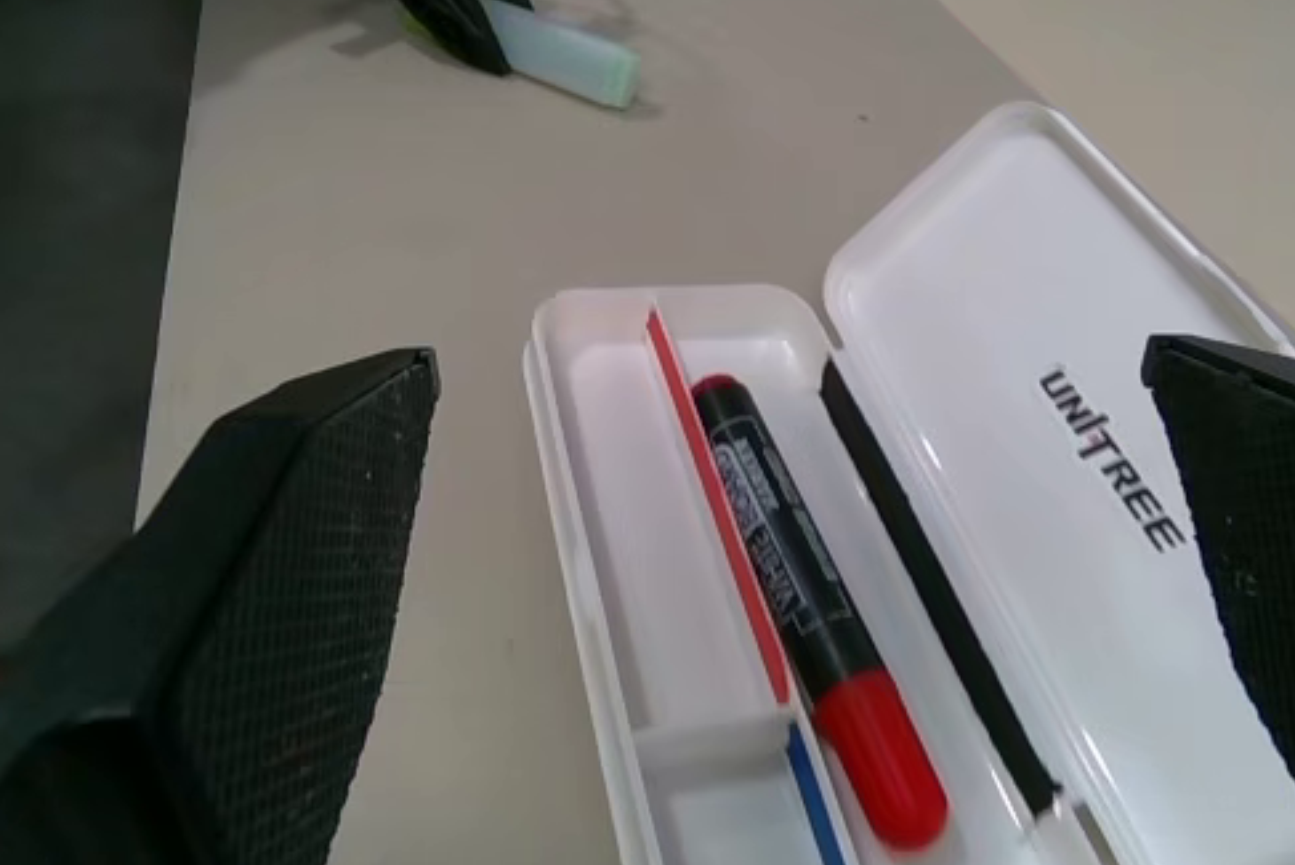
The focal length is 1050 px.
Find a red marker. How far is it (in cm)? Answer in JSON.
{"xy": [865, 725], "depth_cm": 21.2}
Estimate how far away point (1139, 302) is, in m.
0.244
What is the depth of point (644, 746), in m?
0.210
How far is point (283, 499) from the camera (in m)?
0.067
